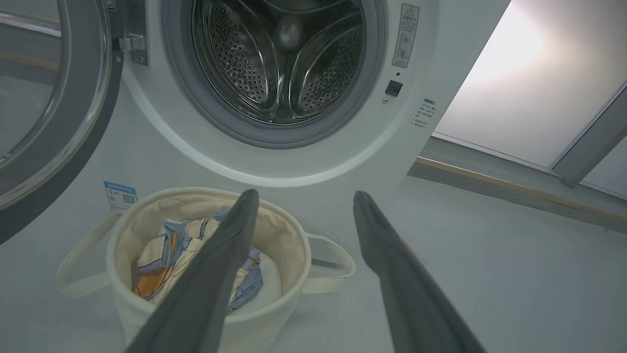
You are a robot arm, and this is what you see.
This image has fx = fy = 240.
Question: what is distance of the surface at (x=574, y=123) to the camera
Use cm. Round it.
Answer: ~137 cm

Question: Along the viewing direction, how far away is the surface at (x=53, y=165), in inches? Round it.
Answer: ~8 in

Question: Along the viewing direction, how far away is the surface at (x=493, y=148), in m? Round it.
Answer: ~1.52 m

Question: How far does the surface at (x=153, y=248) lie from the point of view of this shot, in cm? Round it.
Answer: ~38 cm

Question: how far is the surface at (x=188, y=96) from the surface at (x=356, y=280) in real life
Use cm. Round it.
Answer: ~59 cm

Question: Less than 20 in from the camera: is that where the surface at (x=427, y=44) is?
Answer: yes

